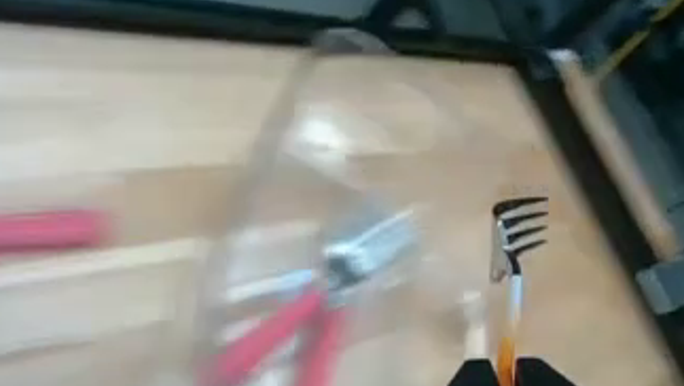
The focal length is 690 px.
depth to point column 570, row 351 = 58.2 cm
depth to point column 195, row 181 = 44.5 cm
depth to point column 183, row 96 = 47.4 cm
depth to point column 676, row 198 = 326.3 cm
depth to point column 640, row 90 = 354.8 cm
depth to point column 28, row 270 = 35.6 cm
